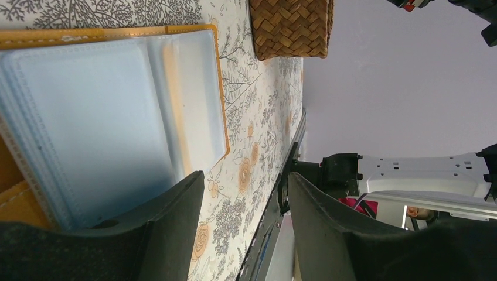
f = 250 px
Query: Is the card holder at (102, 126) positioned less than 33 millimeters from the arm's fingertips? Yes or no?
Result: no
